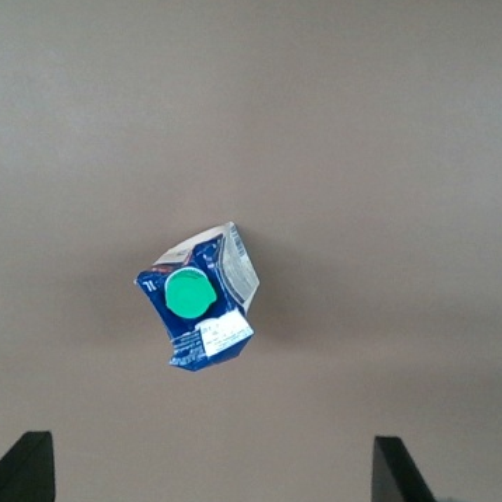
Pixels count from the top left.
The green cap has a depth from the camera of 39.0 centimetres.
The real-world width of the green cap is close to 3.4 centimetres.
